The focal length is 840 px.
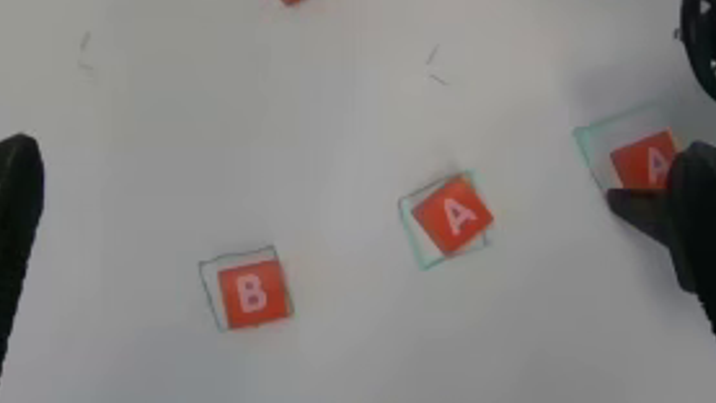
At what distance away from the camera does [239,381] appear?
0.42 metres

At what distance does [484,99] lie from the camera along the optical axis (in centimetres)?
46.5

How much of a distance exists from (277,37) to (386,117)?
7.2 cm

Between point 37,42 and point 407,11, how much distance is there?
19.9 centimetres

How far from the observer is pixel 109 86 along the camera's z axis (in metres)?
0.43

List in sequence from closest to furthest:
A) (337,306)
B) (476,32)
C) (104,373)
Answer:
(104,373) < (337,306) < (476,32)

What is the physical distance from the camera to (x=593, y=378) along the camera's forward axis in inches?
18.11

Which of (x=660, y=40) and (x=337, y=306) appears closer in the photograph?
(x=337, y=306)

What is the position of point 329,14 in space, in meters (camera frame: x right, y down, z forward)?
(-0.016, -0.102, 0.453)

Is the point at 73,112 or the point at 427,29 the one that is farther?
the point at 427,29

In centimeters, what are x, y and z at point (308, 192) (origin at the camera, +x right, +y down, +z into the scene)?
(-2.7, -0.5, 44.0)

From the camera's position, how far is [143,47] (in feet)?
1.42

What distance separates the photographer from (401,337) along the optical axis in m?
0.44

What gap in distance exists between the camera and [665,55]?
491 millimetres

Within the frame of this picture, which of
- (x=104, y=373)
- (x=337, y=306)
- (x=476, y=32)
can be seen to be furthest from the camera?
(x=476, y=32)

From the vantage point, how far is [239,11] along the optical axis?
0.44 m

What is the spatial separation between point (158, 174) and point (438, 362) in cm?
17.6

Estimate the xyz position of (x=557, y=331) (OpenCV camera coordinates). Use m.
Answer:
(0.106, 0.070, 0.459)

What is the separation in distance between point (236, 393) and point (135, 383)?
0.167 ft

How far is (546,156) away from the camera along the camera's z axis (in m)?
0.47

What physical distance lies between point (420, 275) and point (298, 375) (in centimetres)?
8.3

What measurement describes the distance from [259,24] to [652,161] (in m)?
0.23

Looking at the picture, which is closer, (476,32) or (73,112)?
(73,112)
